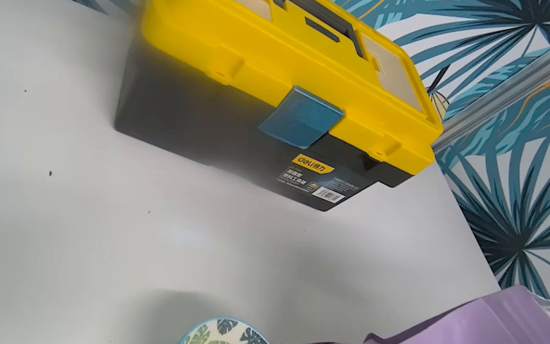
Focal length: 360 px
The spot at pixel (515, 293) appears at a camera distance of 0.280 m.
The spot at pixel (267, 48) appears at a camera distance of 0.334 m.
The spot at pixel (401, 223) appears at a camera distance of 0.703 m.
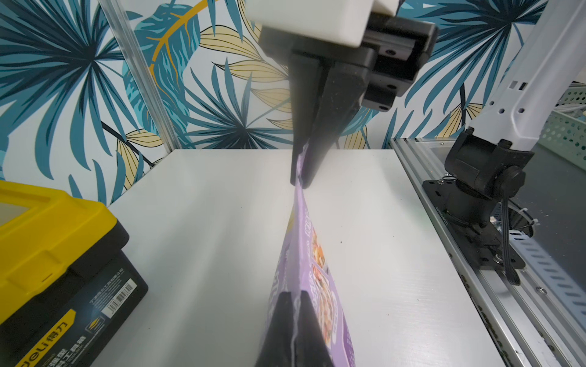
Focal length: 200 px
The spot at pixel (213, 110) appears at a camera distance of 0.653 m.
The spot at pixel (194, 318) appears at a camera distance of 0.284 m.
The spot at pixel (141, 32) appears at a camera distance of 0.553 m.
